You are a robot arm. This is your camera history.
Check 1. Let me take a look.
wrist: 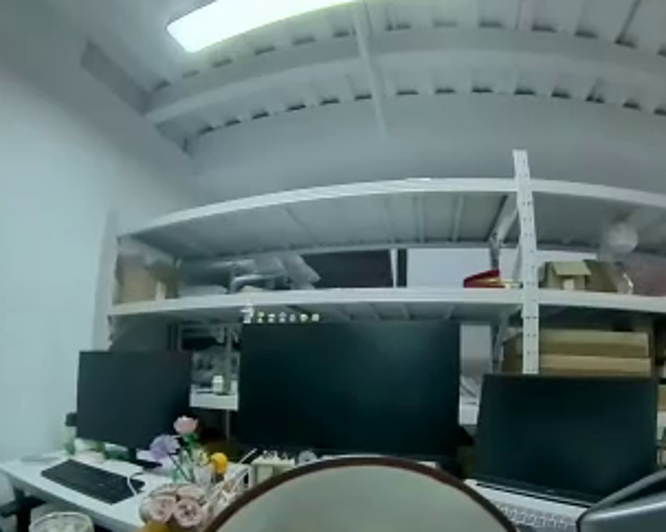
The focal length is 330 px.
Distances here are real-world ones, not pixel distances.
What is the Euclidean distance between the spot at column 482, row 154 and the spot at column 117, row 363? roughly 7.0 feet
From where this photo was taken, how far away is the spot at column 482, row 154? roughly 6.4 feet
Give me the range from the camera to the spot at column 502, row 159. roughly 6.4 feet
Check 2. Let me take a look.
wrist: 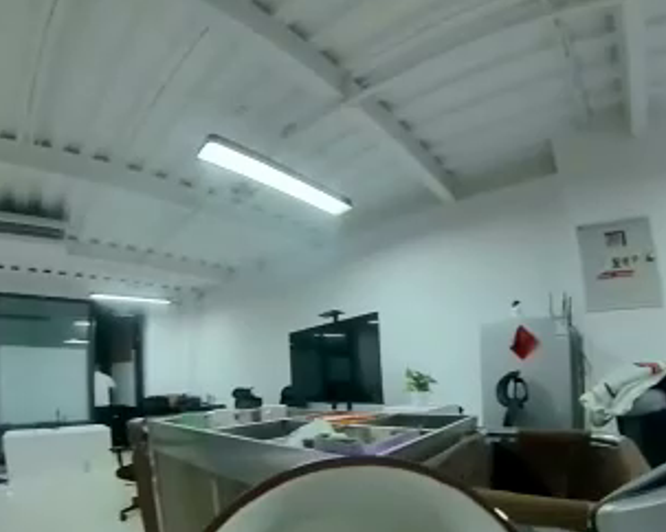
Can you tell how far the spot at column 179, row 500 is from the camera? roughly 2.1 feet
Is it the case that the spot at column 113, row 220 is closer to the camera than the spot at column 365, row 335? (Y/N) N
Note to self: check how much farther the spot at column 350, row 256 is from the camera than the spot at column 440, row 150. roughly 3.1 feet
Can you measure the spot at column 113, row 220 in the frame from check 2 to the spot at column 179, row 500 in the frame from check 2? roughly 11.6 feet
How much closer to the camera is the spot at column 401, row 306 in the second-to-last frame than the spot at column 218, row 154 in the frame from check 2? 2.3 feet
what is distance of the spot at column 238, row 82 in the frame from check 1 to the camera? roughly 6.1 feet
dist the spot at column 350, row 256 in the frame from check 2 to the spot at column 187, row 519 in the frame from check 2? roughly 9.9 feet
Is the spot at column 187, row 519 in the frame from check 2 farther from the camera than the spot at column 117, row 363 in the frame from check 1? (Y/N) N
